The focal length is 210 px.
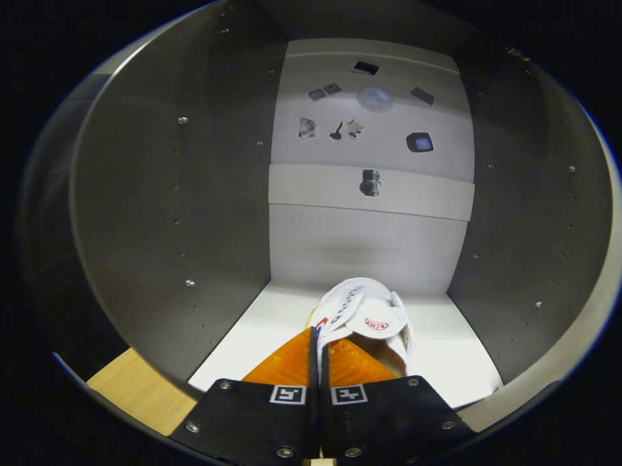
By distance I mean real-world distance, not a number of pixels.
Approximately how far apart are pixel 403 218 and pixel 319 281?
19.0cm

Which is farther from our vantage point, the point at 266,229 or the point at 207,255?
the point at 266,229

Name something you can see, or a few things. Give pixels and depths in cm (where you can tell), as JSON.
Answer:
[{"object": "back panel", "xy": [366, 246], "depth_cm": 33.6}, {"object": "cabinet", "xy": [172, 213], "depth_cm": 14.5}, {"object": "shelf", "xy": [262, 323], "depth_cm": 25.5}, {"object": "shoe", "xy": [367, 317]}]

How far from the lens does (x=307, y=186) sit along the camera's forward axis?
32.9 cm

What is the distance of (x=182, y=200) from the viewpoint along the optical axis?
155 mm

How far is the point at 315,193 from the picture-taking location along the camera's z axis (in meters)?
0.330

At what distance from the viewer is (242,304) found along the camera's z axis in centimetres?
27.4

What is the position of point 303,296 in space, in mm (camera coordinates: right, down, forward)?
(-13, 120, 334)

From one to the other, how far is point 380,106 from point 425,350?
42.0 centimetres

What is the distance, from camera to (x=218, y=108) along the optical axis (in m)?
0.171

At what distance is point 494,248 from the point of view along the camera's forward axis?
21.2 cm

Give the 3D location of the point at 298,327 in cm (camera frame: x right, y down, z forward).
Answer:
(-1.8, 14.2, 25.4)

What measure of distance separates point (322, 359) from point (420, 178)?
31.6 cm

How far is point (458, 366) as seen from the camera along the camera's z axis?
0.152 meters

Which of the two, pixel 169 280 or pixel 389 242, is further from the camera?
pixel 389 242

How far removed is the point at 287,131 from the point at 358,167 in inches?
5.33

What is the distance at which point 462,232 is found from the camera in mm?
298

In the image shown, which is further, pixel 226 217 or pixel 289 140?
pixel 289 140
